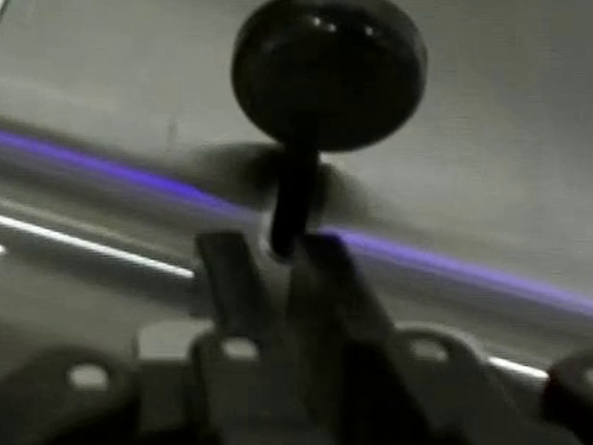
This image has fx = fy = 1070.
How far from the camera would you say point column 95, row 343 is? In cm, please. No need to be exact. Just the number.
19
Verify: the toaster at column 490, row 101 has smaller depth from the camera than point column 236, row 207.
no
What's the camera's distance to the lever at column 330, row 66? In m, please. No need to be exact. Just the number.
0.18
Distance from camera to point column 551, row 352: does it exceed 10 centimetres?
yes
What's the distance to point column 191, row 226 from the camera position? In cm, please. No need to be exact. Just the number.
20
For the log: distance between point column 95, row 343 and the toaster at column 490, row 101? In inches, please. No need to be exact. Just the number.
4
